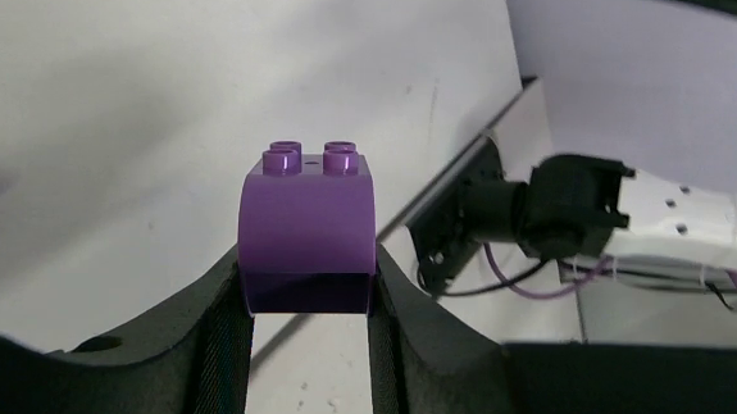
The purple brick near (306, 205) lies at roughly eleven centimetres from the camera.
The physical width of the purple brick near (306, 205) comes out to three centimetres.
